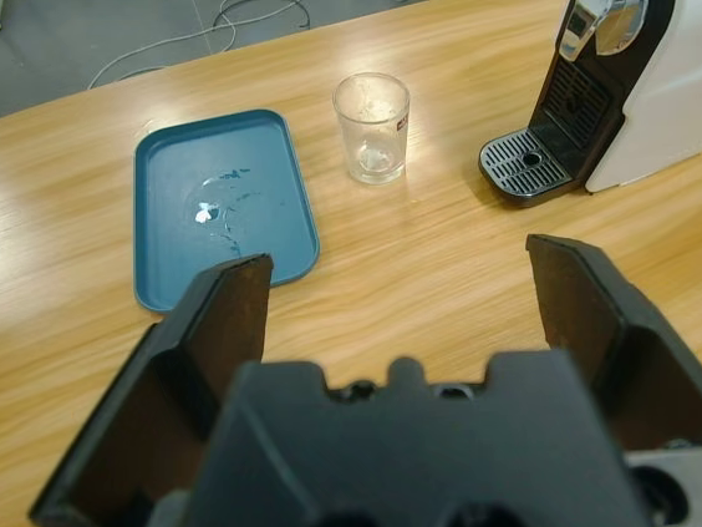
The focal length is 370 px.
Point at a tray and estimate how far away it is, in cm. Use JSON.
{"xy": [219, 185], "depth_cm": 40.2}
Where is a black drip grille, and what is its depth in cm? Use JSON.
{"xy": [576, 102], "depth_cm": 33.3}
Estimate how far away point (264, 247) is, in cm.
36.7
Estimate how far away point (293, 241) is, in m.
0.37
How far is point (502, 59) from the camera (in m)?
0.51
